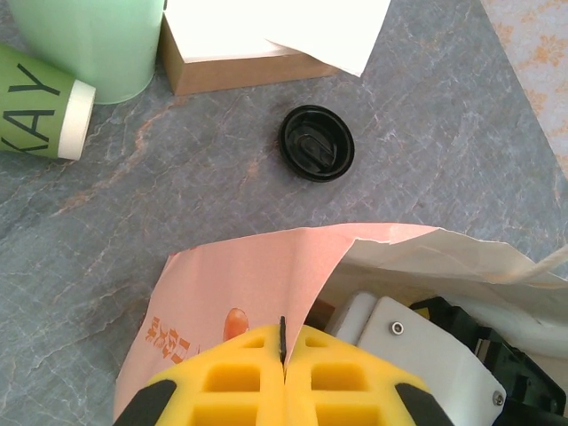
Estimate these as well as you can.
1. If you stood opposite the camera facing the lens, which side is the lidless dark green cup on, left or right?
right
2. If I rotate the picture 270 degrees clockwise, is the gripper below or above the lidless dark green cup?
above
3. If the lidless dark green cup were moved to exactly where the black lid is, would it look smaller in the photo?
yes
4. Suppose a person claims the black lid is closer to the lens than the lidless dark green cup. Is that person right or wrong?
wrong
